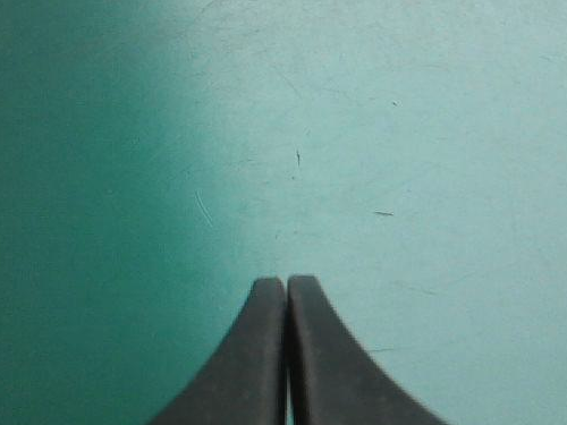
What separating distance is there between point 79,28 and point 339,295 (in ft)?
0.703

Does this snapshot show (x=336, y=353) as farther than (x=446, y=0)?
No

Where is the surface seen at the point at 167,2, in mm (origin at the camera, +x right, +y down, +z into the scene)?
(-70, -126, 330)

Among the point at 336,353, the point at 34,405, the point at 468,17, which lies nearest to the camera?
the point at 336,353

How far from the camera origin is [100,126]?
11.57 inches

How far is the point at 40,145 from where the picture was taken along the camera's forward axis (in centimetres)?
28.9

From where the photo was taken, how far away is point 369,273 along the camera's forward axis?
0.852 feet

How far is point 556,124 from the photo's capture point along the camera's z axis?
0.293 m

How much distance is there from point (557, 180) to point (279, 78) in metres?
0.152

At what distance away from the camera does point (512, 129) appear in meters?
0.292

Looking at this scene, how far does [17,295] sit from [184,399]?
20.9 cm

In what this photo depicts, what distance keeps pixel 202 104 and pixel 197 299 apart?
4.23 inches

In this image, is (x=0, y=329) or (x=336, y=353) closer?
(x=336, y=353)

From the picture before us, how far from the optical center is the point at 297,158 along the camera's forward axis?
0.936ft

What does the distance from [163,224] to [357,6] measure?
0.574ft

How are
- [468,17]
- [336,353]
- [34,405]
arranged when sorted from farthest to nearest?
[468,17], [34,405], [336,353]

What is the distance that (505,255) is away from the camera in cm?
26.3

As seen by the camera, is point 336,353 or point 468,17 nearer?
point 336,353

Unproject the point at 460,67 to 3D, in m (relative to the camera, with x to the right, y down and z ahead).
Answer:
(0.099, -0.081, 0.309)

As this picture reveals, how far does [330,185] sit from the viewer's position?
0.279m

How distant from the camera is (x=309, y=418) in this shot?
7.2 centimetres

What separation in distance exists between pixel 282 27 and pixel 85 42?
11.4 cm

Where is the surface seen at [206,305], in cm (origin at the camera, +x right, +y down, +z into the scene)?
(-3.4, 4.1, 25.3)
